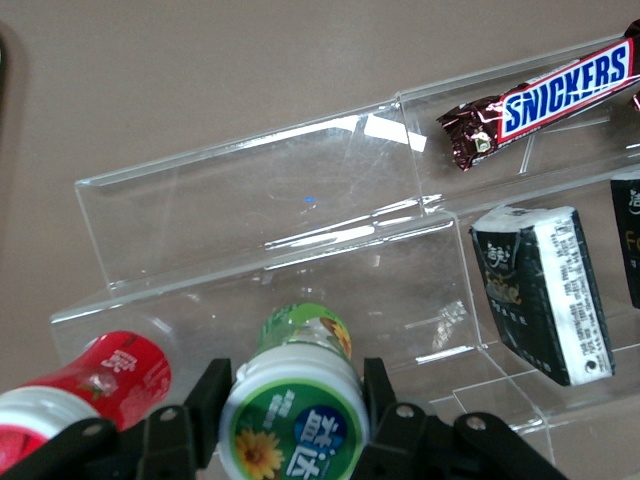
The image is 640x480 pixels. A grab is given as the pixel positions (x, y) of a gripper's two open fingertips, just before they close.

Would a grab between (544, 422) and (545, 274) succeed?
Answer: No

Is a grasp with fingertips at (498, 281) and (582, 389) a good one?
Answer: No

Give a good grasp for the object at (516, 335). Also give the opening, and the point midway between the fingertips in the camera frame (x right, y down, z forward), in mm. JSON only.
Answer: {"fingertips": [[457, 276], [605, 308]], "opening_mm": 74, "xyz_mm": [100, 25, 185]}

